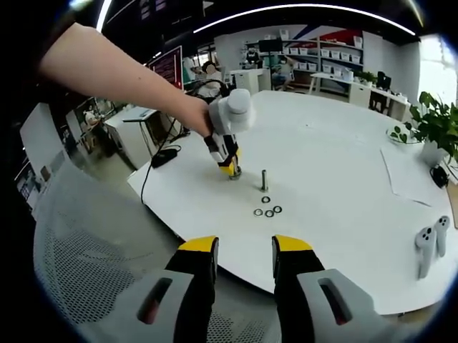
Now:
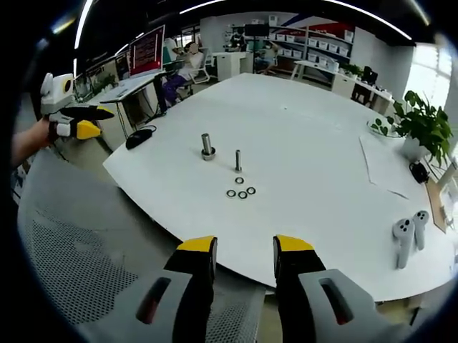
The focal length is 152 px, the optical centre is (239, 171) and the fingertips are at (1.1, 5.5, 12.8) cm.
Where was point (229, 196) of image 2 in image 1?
[256, 215]
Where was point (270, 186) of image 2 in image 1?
[296, 204]
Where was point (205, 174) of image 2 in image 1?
[232, 193]
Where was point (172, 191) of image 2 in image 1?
[199, 210]
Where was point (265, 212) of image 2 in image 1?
[291, 230]
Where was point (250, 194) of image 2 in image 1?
[277, 213]
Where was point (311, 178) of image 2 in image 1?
[335, 194]
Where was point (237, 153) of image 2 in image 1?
[263, 173]
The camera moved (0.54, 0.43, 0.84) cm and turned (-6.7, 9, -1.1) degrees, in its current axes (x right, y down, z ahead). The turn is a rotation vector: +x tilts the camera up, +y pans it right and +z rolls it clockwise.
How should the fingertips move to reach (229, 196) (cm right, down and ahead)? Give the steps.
In image 1: (256, 215)
Lens distortion: small
Without the rotation = (256, 215) rotated by (6.7, -9, 1.1) degrees = (231, 196)
Disparity in x = 231 - 229 = 2 px, too small to triangulate
Depth ≈ 30.3 cm
Right of the camera = (x - centre x) * depth / focal length = (229 - 239) * 30.3 / 152 = -2.0 cm
Down from the camera = (y - centre y) * depth / focal length = (196 - 171) * 30.3 / 152 = 5.0 cm
From the fingertips = (right, down, depth) - fingertips = (-2.0, 5.0, 30.3) - (1.1, 5.5, 12.8) = (-3.1, -0.5, 17.5) cm
Would closing now pinch that exact spot? no
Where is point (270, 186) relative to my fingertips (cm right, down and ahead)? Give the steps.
In image 1: (296, 204)
Lens distortion: small
Without the rotation = (296, 204) rotated by (6.7, -9, 1.1) degrees = (269, 186)
Disparity in x = 269 - 270 = -1 px, too small to triangulate
Depth ≈ 31.8 cm
Right of the camera ≈ 6.7 cm
Down from the camera ≈ 3.4 cm
From the fingertips = (right, down, depth) - fingertips = (6.7, 3.4, 31.8) - (1.1, 5.5, 12.8) = (5.6, -2.1, 19.0) cm
Would closing now pinch that exact spot? no
